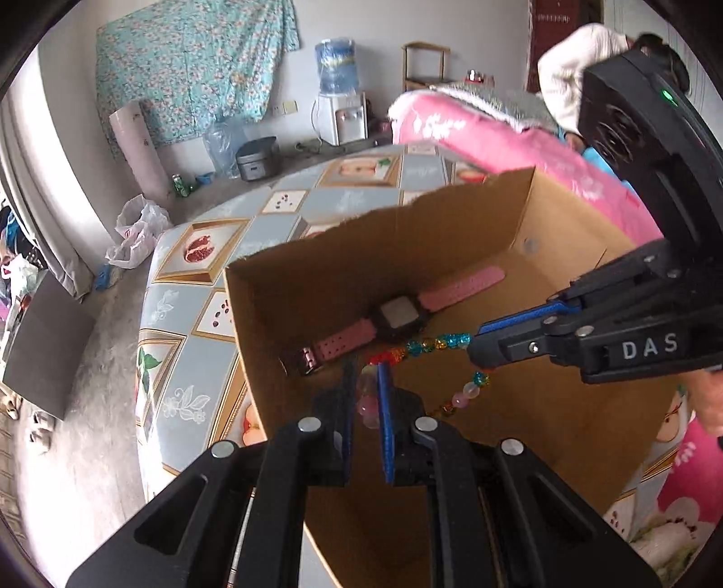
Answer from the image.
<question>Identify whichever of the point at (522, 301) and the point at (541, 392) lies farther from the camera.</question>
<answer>The point at (522, 301) is deeper.</answer>
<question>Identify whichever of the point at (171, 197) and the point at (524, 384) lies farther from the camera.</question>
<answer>The point at (171, 197) is deeper.</answer>
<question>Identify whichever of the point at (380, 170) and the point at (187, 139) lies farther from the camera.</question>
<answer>The point at (187, 139) is deeper.</answer>
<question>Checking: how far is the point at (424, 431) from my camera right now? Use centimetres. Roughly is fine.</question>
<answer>Around 7cm.</answer>
